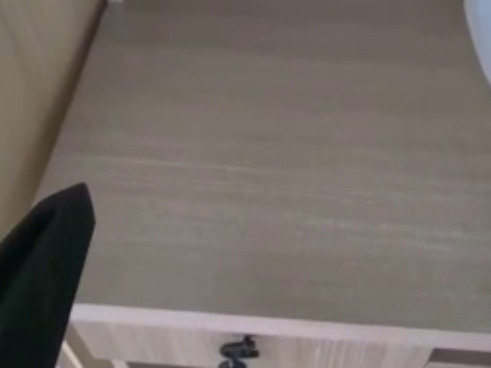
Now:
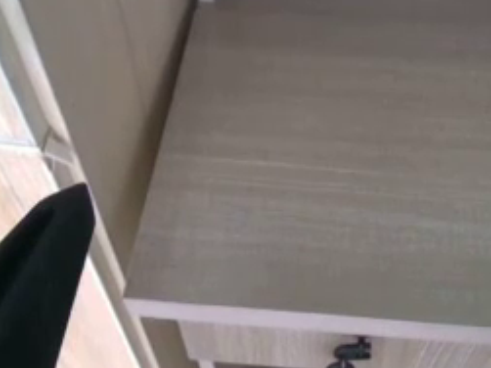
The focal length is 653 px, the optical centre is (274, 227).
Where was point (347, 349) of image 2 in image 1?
[233, 347]
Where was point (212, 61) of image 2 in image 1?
[116, 61]
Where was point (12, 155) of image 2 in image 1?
out of view
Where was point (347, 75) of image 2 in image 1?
[251, 73]
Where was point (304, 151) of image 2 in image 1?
[199, 150]
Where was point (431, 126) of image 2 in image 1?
[330, 124]
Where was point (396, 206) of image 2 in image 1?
[285, 204]
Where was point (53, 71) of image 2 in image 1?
out of view
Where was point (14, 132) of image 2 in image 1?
out of view
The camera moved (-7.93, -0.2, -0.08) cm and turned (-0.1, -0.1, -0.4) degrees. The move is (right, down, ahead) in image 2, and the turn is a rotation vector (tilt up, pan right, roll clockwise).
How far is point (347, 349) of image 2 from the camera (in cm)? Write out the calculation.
Match in image 1: (233, 347)
Lens distortion: small
Corrected for the turn = (233, 347) rotated by (0.1, 0.1, 0.4) degrees = (233, 346)
Parallax in x = 233 - 347 = -114 px
Pixels from centre = 233 - 274 = -41 px
Depth = (focal length × move right - pixels from centre × move ahead) / parallax = (653 × (-7.93) - (-41) × (-0.08)) / (-114) = (-5178.29 - 3.28) / (-114) = -5181.57 / (-114) = 45.5 cm
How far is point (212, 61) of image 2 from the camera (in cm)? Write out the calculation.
Match in image 1: (116, 61)
Lens distortion: small
Corrected for the turn = (116, 61) rotated by (0.1, 0.1, 0.4) degrees = (118, 59)
Parallax in x = 118 - 212 = -94 px
Pixels from centre = 118 - 274 = -156 px
Depth = (focal length × move right - pixels from centre × move ahead) / parallax = (653 × (-7.93) - (-156) × (-0.08)) / (-94) = (-5178.29 - 12.48) / (-94) = -5190.77 / (-94) = 55.2 cm
